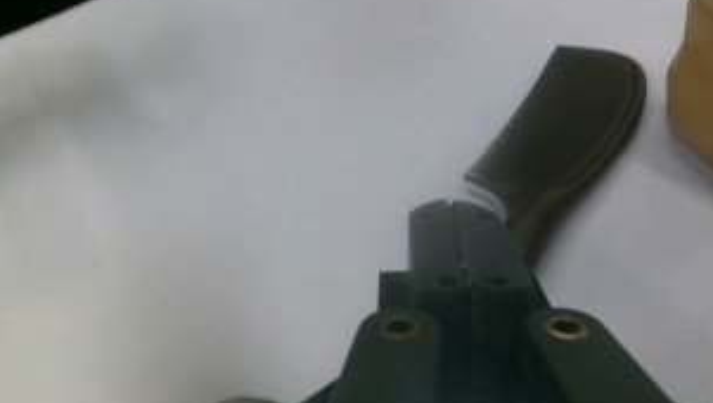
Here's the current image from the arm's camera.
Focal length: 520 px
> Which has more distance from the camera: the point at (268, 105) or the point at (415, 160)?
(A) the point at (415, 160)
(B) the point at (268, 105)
B
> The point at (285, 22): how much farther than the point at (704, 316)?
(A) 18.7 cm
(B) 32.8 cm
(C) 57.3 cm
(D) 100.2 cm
A
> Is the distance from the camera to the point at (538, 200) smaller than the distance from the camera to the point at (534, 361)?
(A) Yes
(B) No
B
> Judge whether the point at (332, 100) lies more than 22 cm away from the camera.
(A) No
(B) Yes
B
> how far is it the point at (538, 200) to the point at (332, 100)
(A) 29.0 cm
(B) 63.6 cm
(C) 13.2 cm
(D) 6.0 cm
C
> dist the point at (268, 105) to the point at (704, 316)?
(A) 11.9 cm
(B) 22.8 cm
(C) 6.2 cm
B
